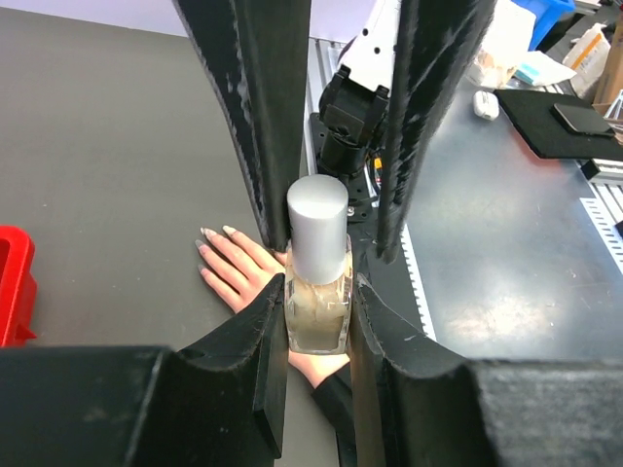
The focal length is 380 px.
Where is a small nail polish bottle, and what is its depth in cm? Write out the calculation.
Location: (318, 267)
Opposite edges: (286, 265), (351, 265)
Span in the image = 351 - 286 = 65 px
Physical span: about 2.0 cm
Distance from the camera = focal length * physical span / span in the image = 380 * 2.0 / 65 = 11.7 cm
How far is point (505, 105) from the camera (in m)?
0.716
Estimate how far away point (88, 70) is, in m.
0.534
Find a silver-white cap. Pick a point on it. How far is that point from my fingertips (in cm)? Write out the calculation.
Where the fingertips would meet: pixel (319, 283), depth: about 14.9 cm
Silver-white cap: pixel (316, 197), depth: about 9.5 cm
Forward = object depth - fingertip depth = 9.5 - 14.9 = -5.4 cm
Right of the fingertips: about -0.1 cm
Down from the fingertips: about -2.8 cm
Distance = sqrt(forward^2 + right^2 + down^2) = sqrt((-5.4)^2 + (-0.1)^2 + (-2.8)^2) = 6.1 cm
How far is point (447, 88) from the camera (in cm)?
7.0
